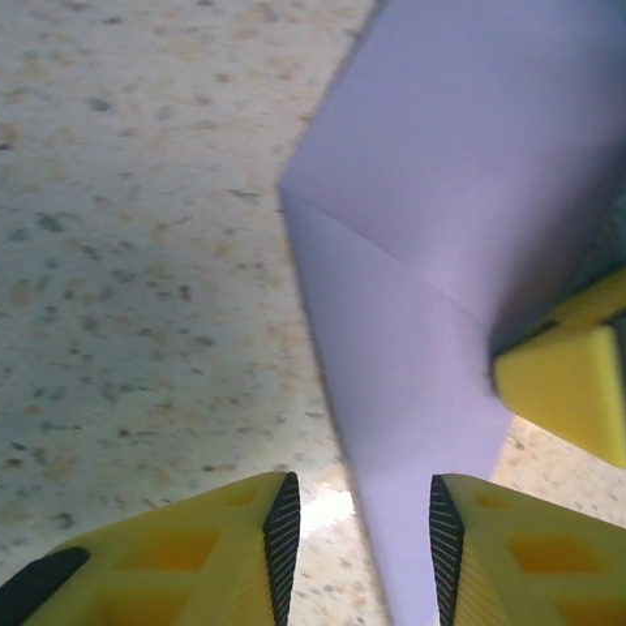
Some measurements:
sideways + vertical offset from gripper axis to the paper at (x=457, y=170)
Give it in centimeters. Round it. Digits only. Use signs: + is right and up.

[3, 4]

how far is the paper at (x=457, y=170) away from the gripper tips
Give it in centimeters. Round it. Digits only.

9

